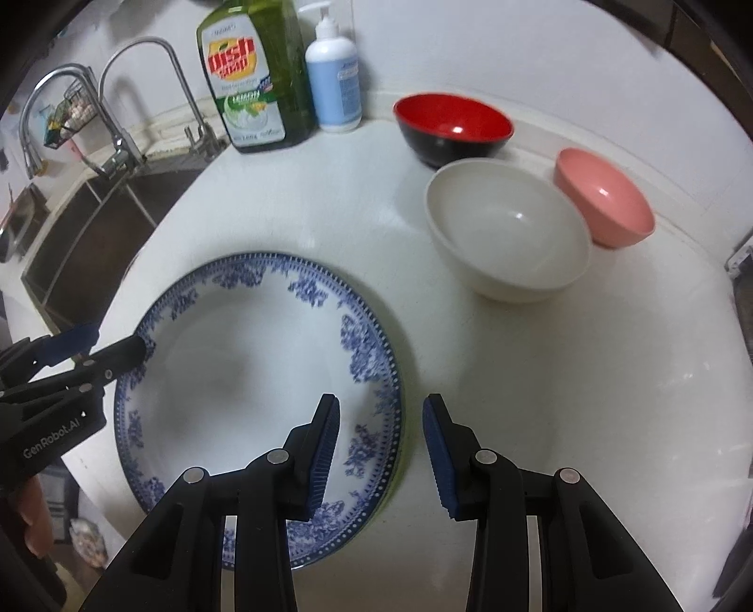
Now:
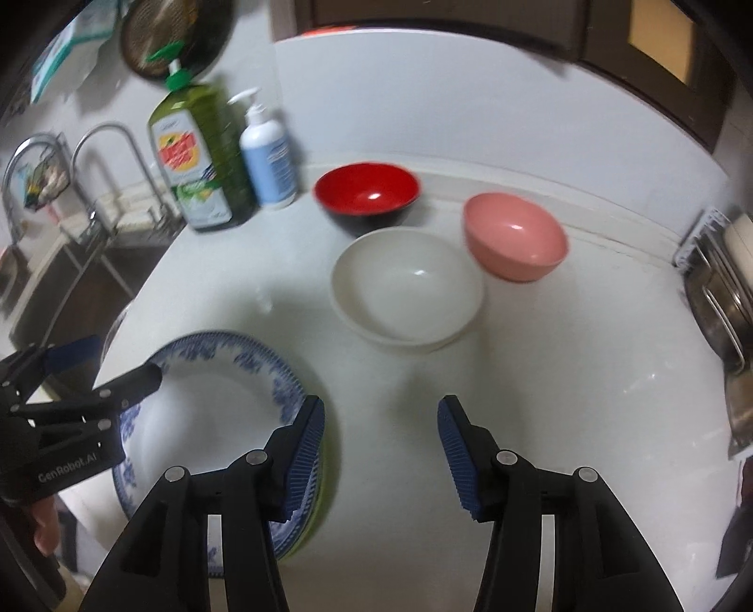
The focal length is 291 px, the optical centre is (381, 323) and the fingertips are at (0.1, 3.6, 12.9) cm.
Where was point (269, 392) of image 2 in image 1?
[337, 333]
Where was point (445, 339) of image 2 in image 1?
[544, 291]
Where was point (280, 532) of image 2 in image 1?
[338, 518]
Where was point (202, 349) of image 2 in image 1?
[244, 273]
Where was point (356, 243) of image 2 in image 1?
[451, 168]
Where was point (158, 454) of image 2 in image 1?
[175, 408]
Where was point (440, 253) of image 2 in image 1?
[544, 199]
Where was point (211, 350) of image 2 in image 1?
[257, 275]
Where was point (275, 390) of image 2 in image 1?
[344, 330]
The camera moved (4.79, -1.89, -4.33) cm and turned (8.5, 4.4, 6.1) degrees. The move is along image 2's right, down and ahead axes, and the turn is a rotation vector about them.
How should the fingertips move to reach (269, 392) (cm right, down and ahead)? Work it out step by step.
Same point in image 1: (337, 333)
Lens distortion: too large to triangulate
Depth by eye: about 20.5 cm
Right of the camera: about -8.4 cm
Down from the camera: about 5.3 cm
From the fingertips = (right, down, depth) - fingertips = (-8.4, 5.3, 20.5) - (0.1, 3.6, 12.9) = (-8.5, 1.7, 7.6) cm
If I closed now, would that point be between the fingertips? no
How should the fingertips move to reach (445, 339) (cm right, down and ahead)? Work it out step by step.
Same point in image 1: (544, 291)
Lens distortion: too large to triangulate
Depth by eye: about 21.8 cm
Right of the camera: about 5.0 cm
Down from the camera: about 1.2 cm
From the fingertips = (right, down, depth) - fingertips = (5.0, 1.2, 21.8) - (0.1, 3.6, 12.9) = (4.9, -2.4, 8.9) cm
If I closed now, would that point be between the fingertips? no
